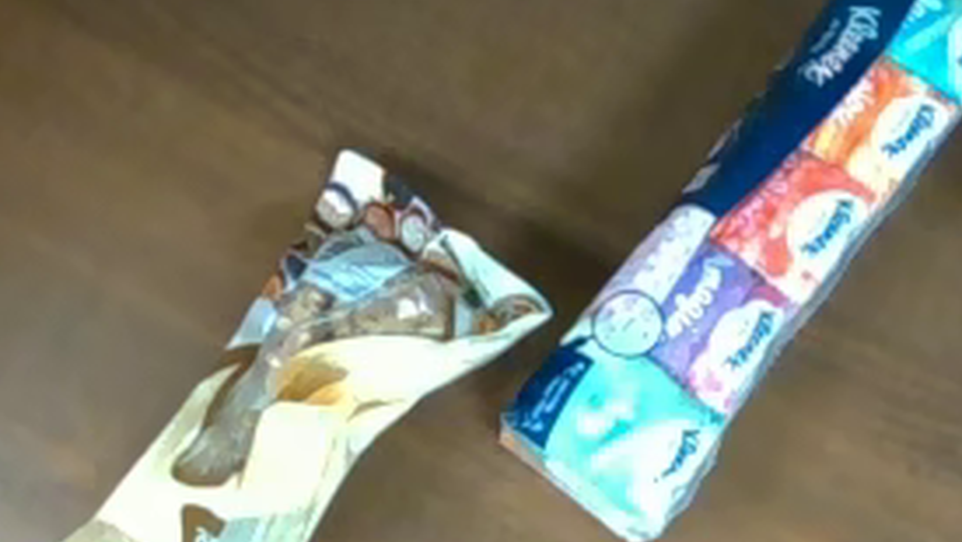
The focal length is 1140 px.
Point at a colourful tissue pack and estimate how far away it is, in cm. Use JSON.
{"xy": [634, 393], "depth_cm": 42.0}
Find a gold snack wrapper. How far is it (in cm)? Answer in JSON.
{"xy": [386, 309], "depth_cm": 43.8}
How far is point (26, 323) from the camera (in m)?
0.495
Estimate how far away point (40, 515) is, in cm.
47.4
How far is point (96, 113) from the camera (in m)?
0.520
